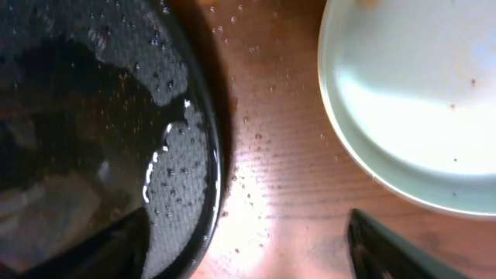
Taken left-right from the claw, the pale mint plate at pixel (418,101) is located 11 centimetres right.
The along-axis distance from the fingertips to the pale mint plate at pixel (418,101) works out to 8 centimetres.
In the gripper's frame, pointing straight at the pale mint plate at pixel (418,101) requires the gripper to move up.
